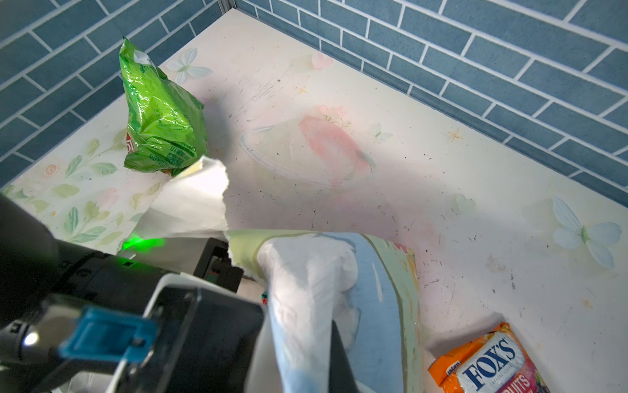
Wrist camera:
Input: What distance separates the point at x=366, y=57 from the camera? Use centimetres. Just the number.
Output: 50.3
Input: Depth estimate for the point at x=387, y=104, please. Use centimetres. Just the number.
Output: 47.3
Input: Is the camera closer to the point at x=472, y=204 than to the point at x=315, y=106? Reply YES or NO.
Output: YES.
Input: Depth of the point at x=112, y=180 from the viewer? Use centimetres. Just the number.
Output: 42.3
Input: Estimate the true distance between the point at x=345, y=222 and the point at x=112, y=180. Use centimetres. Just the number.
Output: 45.2
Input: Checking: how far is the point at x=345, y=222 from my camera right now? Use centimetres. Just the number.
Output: 38.4
